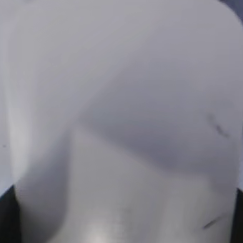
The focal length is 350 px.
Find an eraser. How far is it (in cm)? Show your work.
Position in the image: (132, 78)
Edges: (11, 153), (239, 153)
Size in pixels = 239 - 11 = 228 px
Actual size: about 6.0 cm
Distance from the camera = focal length * actual size / size in pixels = 350 * 6.0 / 228 = 9.2 cm
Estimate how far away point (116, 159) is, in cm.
9.1
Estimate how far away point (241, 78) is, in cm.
8.4
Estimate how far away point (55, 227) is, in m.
0.098
